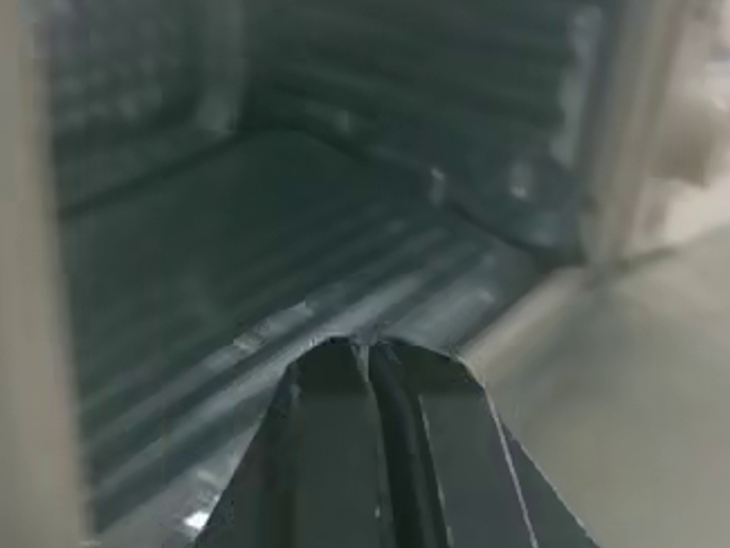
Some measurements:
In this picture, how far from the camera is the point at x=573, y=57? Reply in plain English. Maybe 32.3 cm.
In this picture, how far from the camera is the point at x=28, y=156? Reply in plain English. Maybe 10.8 cm.
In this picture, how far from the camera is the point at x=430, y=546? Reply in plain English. Maybe 6.4 cm.
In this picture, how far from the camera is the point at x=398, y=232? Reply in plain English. Maybe 35.6 cm.
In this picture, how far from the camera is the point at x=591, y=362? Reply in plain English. Maybe 33.8 cm.
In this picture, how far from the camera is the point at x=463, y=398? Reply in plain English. Maybe 7.7 cm.
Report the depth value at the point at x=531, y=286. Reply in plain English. Close to 33.4 cm.
